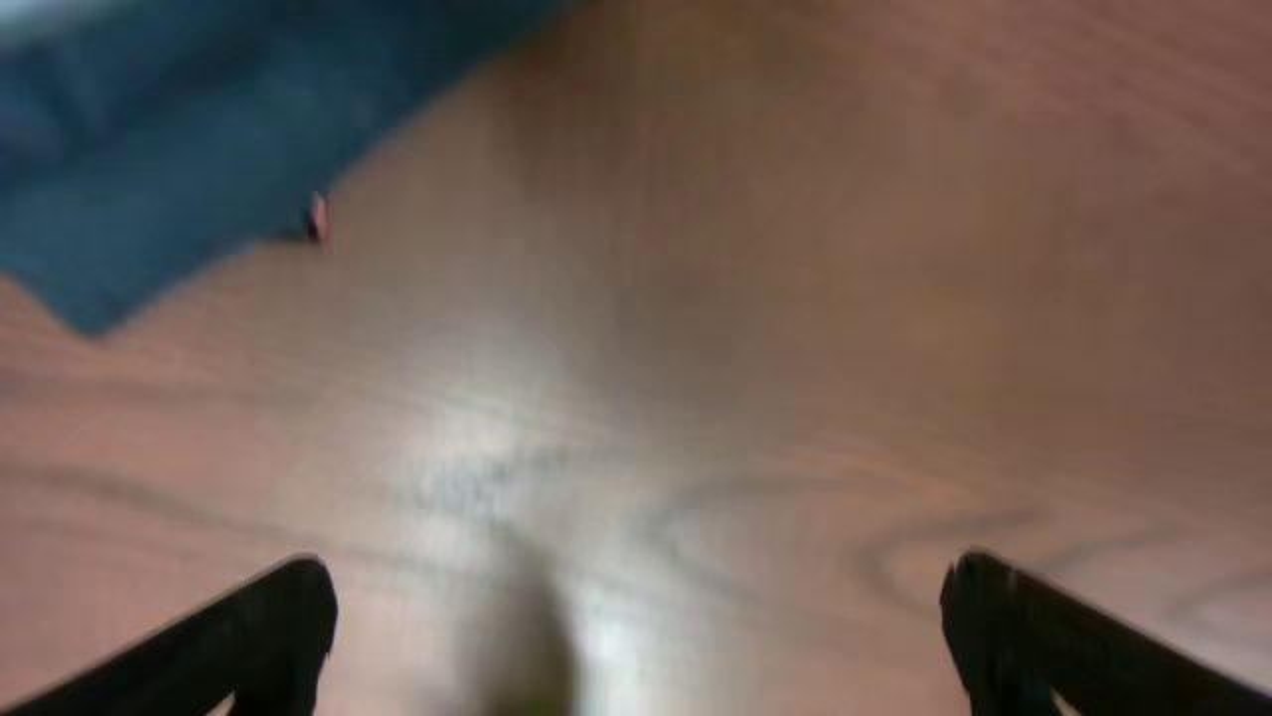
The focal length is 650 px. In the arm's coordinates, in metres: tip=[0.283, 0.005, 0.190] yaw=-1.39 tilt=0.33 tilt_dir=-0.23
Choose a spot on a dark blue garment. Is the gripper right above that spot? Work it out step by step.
Dark blue garment: at (191, 112)
Spot straight below the gripper: (578, 365)
Offset right in the picture ≈ -0.117 m
Offset up in the picture ≈ 0.090 m
Picture right, in the arm's axes = (cos(yaw), sin(yaw)) = (cos(-1.39), sin(-1.39)) = (0.180, -0.984)
Picture up, in the arm's axes = (-sin(yaw), cos(yaw)) = (0.984, 0.180)
Move = offset right × picture right + offset up × picture up = -0.117 × (0.180, -0.984) + 0.090 × (0.984, 0.180) = (0.068, 0.131) m
New position = tip + move = (0.283, 0.005) + (0.068, 0.131) = (0.351, 0.136) m
Length of the move = √(0.068² + 0.131²) = 0.148 m
Lined up (within 0.02 m)? 0.148 ≥ 0.02, so no
